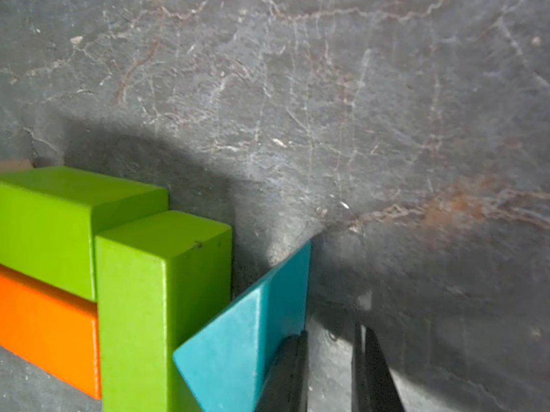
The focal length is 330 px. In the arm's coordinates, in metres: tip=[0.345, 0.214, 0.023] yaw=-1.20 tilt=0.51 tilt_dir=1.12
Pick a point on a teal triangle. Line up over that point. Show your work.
Teal triangle: pixel (242, 348)
Going straight down, the gripper lands at: (351, 338)
Gap right in the picture ≈ -0.019 m
Gap up in the picture ≈ 0.012 m (as if seen from straight overhead; perspective puts the point's pixel below the landing spot)
Picture right, in the arm's axes = (cos(yaw), sin(yaw)) = (cos(-1.20), sin(-1.20)) = (0.362, -0.932)
Picture up, in the arm's axes = (-sin(yaw), cos(yaw)) = (0.932, 0.362)
Move = gap right × picture right + gap up × picture up = -0.019 × (0.362, -0.932) + 0.012 × (0.932, 0.362) = (0.004, 0.022) m
Target = tip + move = (0.345, 0.214) + (0.004, 0.022) = (0.349, 0.236) m
Distance to move = √(0.004² + 0.022²) = 0.022 m
Lined up before the move (within 0.02 m)? 0.022 ≥ 0.02, so no
